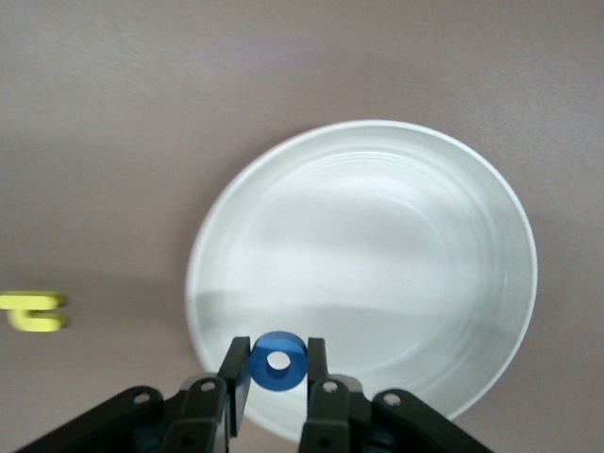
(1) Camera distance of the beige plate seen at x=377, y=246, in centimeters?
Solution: approx. 21.9 cm
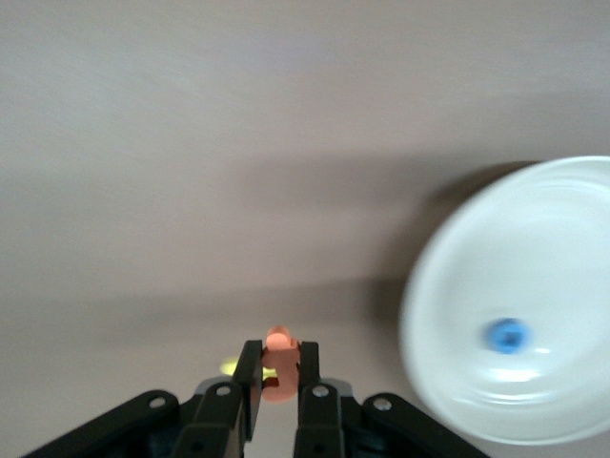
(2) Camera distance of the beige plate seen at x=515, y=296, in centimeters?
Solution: approx. 24.5 cm
